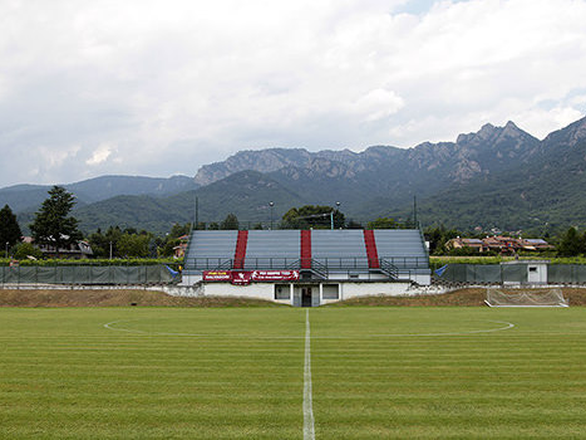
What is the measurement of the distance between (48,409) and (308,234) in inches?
2030

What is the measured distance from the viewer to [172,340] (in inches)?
647

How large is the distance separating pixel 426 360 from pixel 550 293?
31.1 m

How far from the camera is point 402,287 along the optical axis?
149ft

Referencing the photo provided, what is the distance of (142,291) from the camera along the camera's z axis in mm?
44857

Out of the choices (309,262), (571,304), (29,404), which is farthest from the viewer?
(309,262)

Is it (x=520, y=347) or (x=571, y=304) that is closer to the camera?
(x=520, y=347)

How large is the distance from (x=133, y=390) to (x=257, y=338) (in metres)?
7.57

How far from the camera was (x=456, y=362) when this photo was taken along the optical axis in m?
12.0

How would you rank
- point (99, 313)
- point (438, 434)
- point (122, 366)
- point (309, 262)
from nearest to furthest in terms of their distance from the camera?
point (438, 434) → point (122, 366) → point (99, 313) → point (309, 262)

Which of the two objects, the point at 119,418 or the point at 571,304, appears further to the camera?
the point at 571,304

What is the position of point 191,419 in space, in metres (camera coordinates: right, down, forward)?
(-1.39, 2.72, 7.77)

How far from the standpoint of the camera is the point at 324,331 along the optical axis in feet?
64.6

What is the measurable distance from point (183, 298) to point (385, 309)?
54.3 ft

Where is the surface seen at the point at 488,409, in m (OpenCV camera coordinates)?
(2.83, 2.74, 8.14)

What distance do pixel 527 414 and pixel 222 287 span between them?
128ft

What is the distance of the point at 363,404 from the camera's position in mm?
8442

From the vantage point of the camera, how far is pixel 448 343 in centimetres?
1514

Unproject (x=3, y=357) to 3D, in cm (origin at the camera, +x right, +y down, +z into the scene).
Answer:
(-654, 311, 1291)

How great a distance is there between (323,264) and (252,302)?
421 inches

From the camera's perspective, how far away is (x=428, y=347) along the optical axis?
47.0ft

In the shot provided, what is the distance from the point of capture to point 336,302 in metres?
44.8
